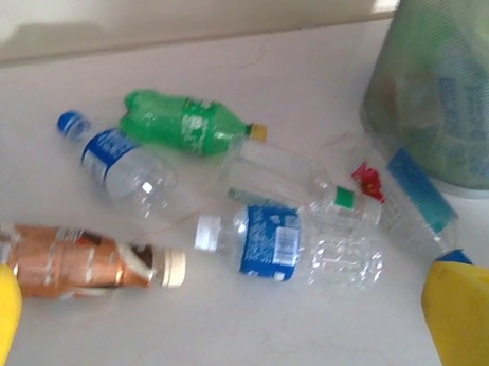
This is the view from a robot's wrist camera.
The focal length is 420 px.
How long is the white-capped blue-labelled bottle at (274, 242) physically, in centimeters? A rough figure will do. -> Around 16 cm long.
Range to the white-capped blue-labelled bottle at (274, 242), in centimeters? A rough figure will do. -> I'd say 35 cm.
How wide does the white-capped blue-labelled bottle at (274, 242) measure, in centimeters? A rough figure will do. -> Looks like 6 cm.
